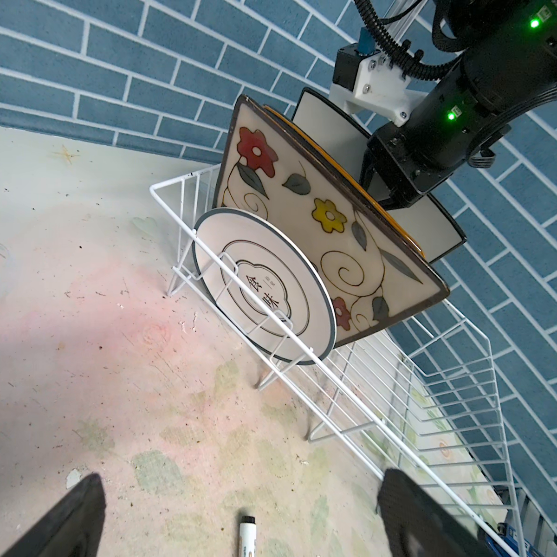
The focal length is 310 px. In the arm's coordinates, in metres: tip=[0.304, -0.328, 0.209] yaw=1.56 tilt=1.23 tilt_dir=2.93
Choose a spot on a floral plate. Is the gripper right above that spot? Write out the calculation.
Floral plate: pixel (338, 230)
Going straight down, the gripper lands at: (98, 551)
Gap right in the picture ≈ 0.104 m
Gap up in the picture ≈ 0.195 m
Picture right, in the arm's axes = (cos(yaw), sin(yaw)) = (cos(1.56), sin(1.56)) = (0.011, 1.000)
Picture up, in the arm's axes = (-sin(yaw), cos(yaw)) = (-1.000, 0.011)
Move = gap right × picture right + gap up × picture up = 0.104 × (0.011, 1.000) + 0.195 × (-1.000, 0.011) = (-0.194, 0.106) m
Goal = tip + move = (0.304, -0.328) + (-0.194, 0.106) = (0.110, -0.222) m
Length of the move = √((-0.194)² + 0.106²) = 0.221 m
Lined up (within 0.02 m)? 0.221 ≥ 0.02, so no
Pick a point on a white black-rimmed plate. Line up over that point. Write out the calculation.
White black-rimmed plate: pixel (443, 230)
Going straight down, the gripper lands at: (98, 551)
Gap right in the picture ≈ 0.202 m
Gap up in the picture ≈ 0.213 m
Picture right, in the arm's axes = (cos(yaw), sin(yaw)) = (cos(1.56), sin(1.56)) = (0.011, 1.000)
Picture up, in the arm's axes = (-sin(yaw), cos(yaw)) = (-1.000, 0.011)
Move = gap right × picture right + gap up × picture up = 0.202 × (0.011, 1.000) + 0.213 × (-1.000, 0.011) = (-0.211, 0.204) m
Goal = tip + move = (0.304, -0.328) + (-0.211, 0.204) = (0.093, -0.124) m
Length of the move = √((-0.211)² + 0.204²) = 0.293 m
Already lined up (within 0.02 m)? 0.293 ≥ 0.02, so no
